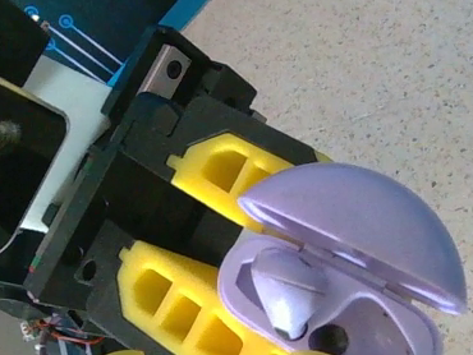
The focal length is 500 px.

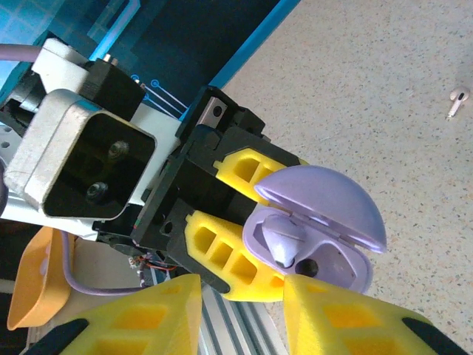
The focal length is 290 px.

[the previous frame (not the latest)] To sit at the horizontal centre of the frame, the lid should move left.
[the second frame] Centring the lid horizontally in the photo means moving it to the left.
